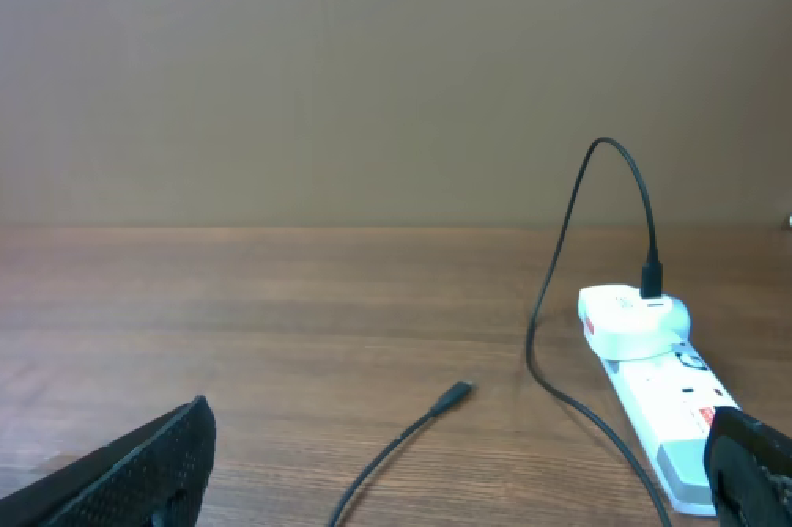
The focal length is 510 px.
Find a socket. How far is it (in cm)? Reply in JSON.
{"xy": [663, 394], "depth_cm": 32.1}
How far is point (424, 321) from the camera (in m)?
0.452
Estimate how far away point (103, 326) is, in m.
0.471
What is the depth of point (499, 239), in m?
0.598
